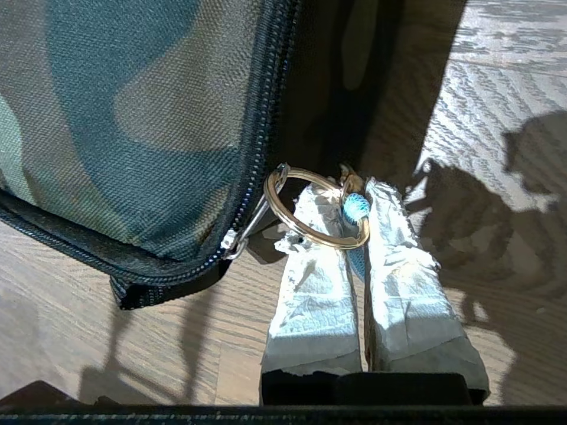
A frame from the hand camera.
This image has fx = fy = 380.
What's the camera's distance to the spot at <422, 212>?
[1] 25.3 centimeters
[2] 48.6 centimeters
1

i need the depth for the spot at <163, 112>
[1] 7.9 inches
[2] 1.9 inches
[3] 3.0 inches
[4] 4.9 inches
4

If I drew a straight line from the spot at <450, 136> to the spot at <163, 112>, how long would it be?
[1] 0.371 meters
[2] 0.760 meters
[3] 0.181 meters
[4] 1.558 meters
3

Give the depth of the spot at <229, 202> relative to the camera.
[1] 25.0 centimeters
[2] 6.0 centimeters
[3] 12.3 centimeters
3

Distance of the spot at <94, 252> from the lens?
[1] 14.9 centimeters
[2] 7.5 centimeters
1

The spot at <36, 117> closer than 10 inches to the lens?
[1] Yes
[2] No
1

